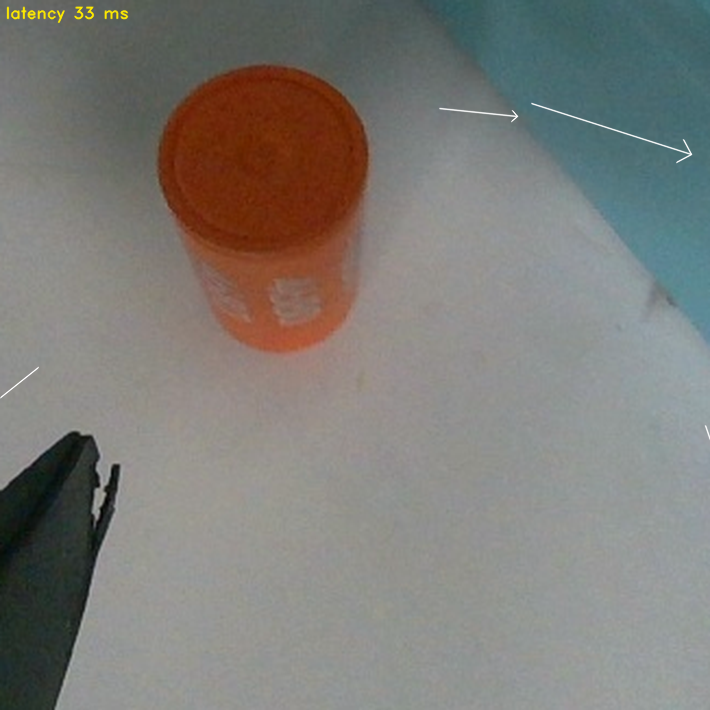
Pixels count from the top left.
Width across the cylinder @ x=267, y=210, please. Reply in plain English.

Maybe 40 millimetres.

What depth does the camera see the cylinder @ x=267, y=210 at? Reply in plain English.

It's 182 millimetres away.

